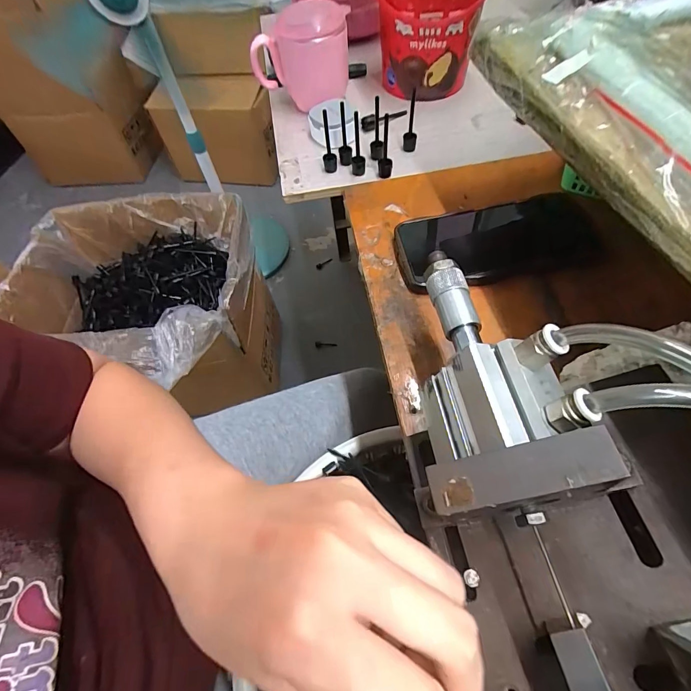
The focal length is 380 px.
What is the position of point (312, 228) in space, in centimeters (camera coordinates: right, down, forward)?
(-12.9, -45.3, 145.1)

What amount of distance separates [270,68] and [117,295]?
1.919ft

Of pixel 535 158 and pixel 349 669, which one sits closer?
pixel 349 669

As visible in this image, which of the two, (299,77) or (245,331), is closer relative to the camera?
(299,77)

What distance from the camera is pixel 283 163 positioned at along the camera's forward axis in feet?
1.42

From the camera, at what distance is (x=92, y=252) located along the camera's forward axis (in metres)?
0.93

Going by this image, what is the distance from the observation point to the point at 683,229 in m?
0.16

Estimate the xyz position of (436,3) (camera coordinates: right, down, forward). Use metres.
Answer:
(0.094, -0.353, 0.381)

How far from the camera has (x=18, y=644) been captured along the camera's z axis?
0.625 ft

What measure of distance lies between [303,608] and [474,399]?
0.12 m

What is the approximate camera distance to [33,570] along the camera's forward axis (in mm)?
202

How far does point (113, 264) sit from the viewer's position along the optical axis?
949mm

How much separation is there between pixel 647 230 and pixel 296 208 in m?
1.35

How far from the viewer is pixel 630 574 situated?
17.4 cm

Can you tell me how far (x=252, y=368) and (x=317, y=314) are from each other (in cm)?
45.2

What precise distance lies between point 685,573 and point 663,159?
186mm

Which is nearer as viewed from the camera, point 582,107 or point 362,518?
point 362,518

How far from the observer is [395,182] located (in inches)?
15.61

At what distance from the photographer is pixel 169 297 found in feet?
2.74

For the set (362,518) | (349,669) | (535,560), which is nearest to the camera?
(349,669)

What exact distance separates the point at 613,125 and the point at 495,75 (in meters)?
0.11

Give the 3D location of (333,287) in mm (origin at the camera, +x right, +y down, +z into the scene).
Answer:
(-40, -195, 1252)

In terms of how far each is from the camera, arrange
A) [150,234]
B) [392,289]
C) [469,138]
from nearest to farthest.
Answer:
1. [392,289]
2. [469,138]
3. [150,234]
